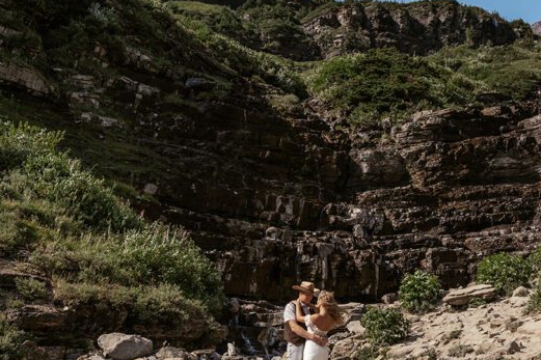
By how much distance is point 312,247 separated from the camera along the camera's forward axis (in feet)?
60.7

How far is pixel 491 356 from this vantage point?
8.52 metres

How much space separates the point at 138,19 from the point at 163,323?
18845mm

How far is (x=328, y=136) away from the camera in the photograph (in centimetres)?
2396

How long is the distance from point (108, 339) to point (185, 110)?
13836 millimetres

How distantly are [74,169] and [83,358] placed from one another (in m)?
6.65

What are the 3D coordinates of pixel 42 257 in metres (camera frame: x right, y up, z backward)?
(-3.80, -1.33, -9.80)

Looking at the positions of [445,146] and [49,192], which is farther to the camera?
[445,146]

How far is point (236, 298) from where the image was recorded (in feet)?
54.0

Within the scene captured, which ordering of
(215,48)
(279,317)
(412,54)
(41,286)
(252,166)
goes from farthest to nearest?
(412,54) → (215,48) → (252,166) → (279,317) → (41,286)

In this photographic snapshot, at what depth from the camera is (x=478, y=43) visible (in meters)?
49.8

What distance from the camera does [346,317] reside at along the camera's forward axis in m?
15.5

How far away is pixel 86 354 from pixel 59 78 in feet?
46.7

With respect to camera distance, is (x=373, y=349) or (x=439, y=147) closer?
(x=373, y=349)

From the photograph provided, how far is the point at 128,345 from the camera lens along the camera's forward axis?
8568 millimetres

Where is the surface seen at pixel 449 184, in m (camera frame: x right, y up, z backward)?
(7.03, -0.16, -21.41)

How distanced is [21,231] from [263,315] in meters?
7.18

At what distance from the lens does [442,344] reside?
34.8 ft

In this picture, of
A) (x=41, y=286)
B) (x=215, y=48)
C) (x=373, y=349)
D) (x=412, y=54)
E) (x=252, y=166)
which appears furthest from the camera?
(x=412, y=54)

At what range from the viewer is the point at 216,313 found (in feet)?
40.8

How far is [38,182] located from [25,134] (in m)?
2.76

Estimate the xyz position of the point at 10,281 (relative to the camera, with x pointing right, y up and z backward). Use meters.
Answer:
(-3.95, -1.58, -8.96)

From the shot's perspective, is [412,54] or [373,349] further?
[412,54]
